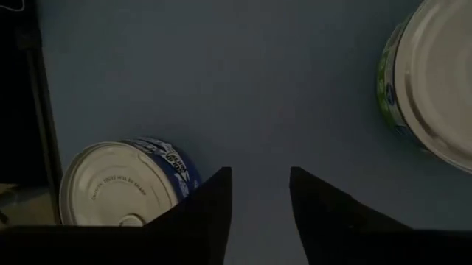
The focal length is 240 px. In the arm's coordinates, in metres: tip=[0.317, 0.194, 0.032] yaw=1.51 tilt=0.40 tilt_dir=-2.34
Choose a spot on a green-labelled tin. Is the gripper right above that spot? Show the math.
Green-labelled tin: pixel (431, 82)
Where the gripper would land: (274, 159)
Error right in the image ≈ 0.064 m
Error up in the image ≈ 0.040 m
Image right, in the arm's axes = (cos(yaw), sin(yaw)) = (cos(1.51), sin(1.51)) = (0.061, 0.998)
Image up, in the arm's axes = (-sin(yaw), cos(yaw)) = (-0.998, 0.061)
Move = error right × image right + error up × image up = 0.064 × (0.061, 0.998) + 0.040 × (-0.998, 0.061) = (-0.036, 0.066) m
New position = tip + move = (0.317, 0.194) + (-0.036, 0.066) = (0.281, 0.260) m
Distance to move = √((-0.036)² + 0.066²) = 0.075 m
Lined up (within 0.02 m)? 0.075 ≥ 0.02, so no
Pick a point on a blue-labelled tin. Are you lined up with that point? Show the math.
Blue-labelled tin: pixel (126, 185)
Where the gripper would land: (274, 159)
Error right in the image ≈ -0.078 m
Error up in the image ≈ -0.014 m
Image right, in the arm's axes = (cos(yaw), sin(yaw)) = (cos(1.51), sin(1.51)) = (0.061, 0.998)
Image up, in the arm's axes = (-sin(yaw), cos(yaw)) = (-0.998, 0.061)
Move = error right × image right + error up × image up = -0.078 × (0.061, 0.998) + (-0.014) × (-0.998, 0.061) = (0.009, -0.079) m
New position = tip + move = (0.317, 0.194) + (0.009, -0.079) = (0.326, 0.115) m
Distance to move = √(0.009² + (-0.079)²) = 0.080 m
Lined up (within 0.02 m)? 0.080 ≥ 0.02, so no
